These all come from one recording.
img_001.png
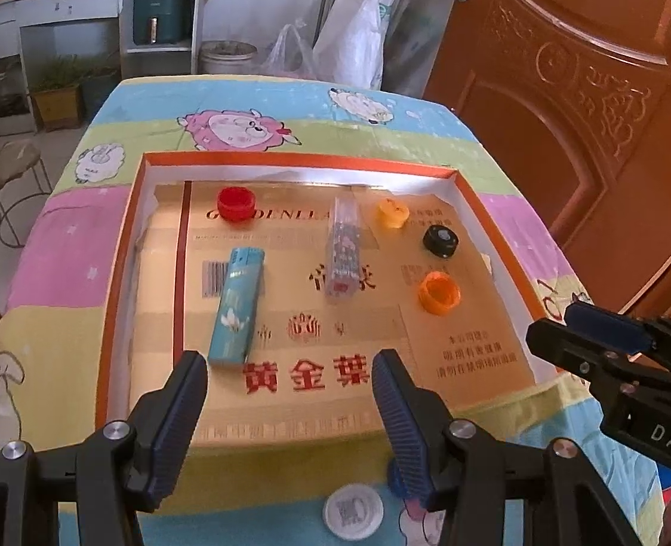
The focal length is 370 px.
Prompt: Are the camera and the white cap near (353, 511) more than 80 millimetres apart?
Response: Yes

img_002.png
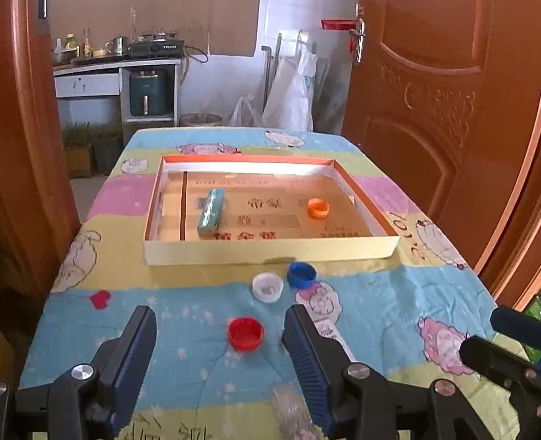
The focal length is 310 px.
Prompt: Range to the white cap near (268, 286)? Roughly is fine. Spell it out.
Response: Two hundred ninety-nine millimetres

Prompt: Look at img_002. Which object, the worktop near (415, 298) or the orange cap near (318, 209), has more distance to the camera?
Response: The orange cap

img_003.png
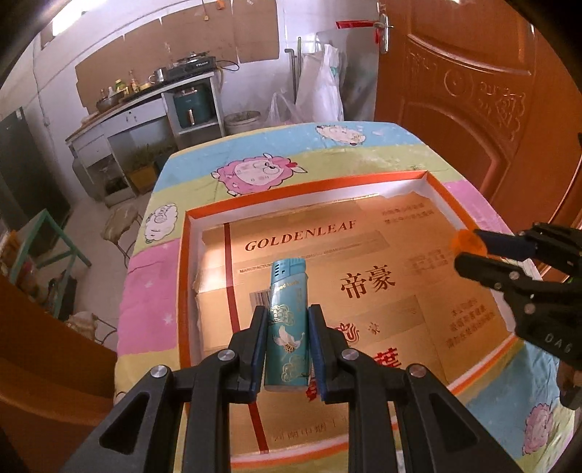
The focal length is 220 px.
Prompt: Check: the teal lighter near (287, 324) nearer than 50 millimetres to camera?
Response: No

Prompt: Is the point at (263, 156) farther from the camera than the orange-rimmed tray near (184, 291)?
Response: Yes

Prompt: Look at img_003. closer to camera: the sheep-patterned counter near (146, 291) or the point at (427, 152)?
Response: The sheep-patterned counter near (146, 291)

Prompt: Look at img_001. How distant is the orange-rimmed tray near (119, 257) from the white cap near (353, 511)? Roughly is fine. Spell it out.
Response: One hundred ninety-eight millimetres

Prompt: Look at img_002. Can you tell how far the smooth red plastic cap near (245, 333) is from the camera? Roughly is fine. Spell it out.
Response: Two hundred forty-nine millimetres

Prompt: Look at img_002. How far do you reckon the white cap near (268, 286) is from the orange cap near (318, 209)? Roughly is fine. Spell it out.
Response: One hundred sixty-nine millimetres

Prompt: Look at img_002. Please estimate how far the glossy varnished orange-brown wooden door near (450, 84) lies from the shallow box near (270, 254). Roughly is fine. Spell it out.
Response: Seven hundred five millimetres

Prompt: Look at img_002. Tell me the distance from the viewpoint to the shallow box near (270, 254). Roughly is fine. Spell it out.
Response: Three hundred twenty-seven millimetres

